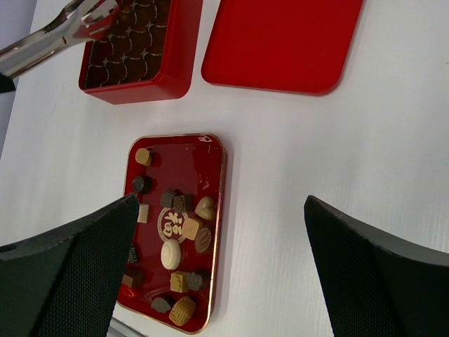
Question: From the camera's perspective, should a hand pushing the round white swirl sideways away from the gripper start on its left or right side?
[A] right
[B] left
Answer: A

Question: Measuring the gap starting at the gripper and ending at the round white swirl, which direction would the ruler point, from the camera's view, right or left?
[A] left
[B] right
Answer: A

